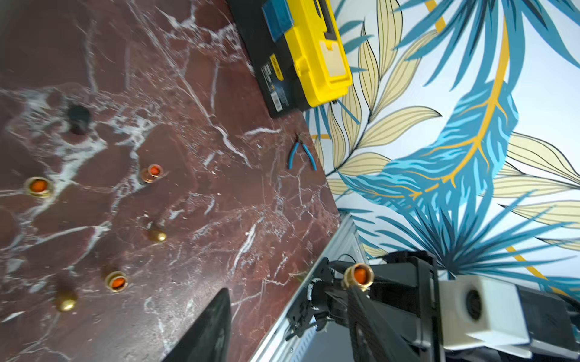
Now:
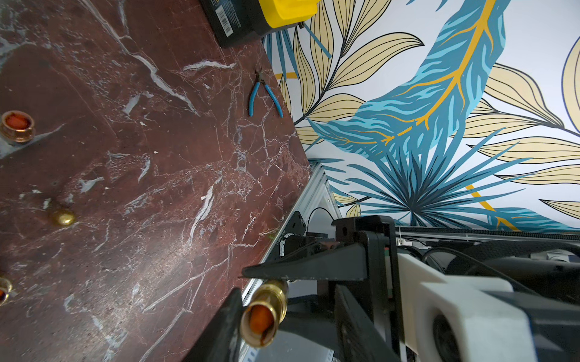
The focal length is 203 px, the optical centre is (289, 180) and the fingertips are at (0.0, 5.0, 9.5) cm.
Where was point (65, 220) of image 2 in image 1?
[161, 238]
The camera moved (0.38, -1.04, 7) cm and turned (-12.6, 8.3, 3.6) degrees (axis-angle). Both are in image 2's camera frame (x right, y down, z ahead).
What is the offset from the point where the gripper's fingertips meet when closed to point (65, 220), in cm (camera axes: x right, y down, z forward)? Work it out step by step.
Match in image 1: (161, 238)
Lens distortion: small
Corrected for the turn = (161, 238) rotated by (12.6, -8.3, -3.6) degrees = (126, 205)
Shift in x = 126 - 65 = 61 px
Pixels from centre = 126 - 289 = -163 px
Depth = (focal length * move right - pixels from centre * move ahead) / shift = (203 * 0.38 - (-163) * 7) / 61 = (77.14 - (-1141)) / 61 = 1218.14 / 61 = 20.0 cm
Right of the camera ~ -22.2 cm
Down from the camera ~ 3.8 cm
From the fingertips = (right, down, depth) - fingertips = (-22.2, 3.8, 20.0) - (0.0, 5.0, 9.5) = (-22.2, -1.2, 10.5) cm
Between the fingers? no
